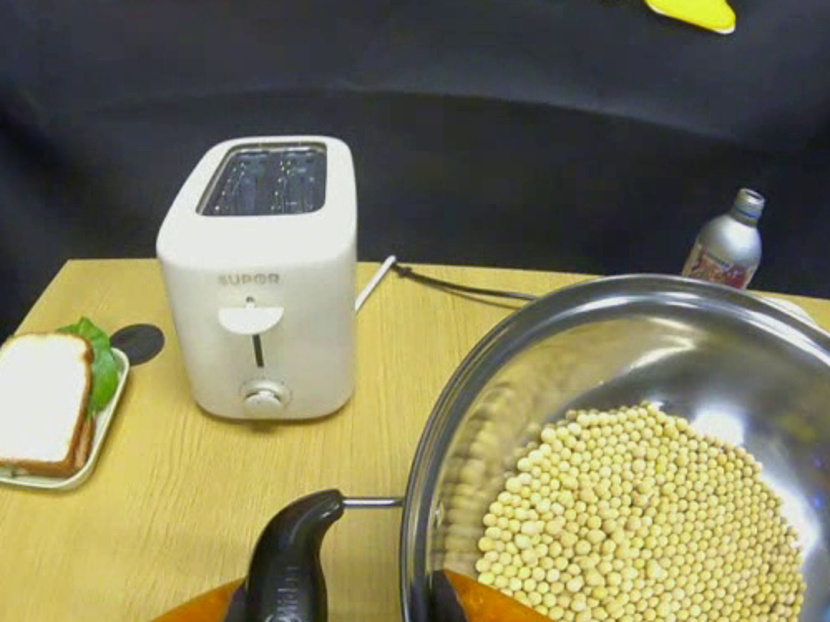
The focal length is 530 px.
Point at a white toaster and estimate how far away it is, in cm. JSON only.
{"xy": [256, 236], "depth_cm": 21.8}
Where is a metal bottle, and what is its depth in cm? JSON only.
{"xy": [729, 244], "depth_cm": 39.3}
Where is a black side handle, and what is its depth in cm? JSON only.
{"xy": [286, 579], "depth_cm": 12.4}
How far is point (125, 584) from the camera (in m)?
0.226
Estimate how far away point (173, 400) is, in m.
0.321
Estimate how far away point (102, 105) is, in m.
0.442
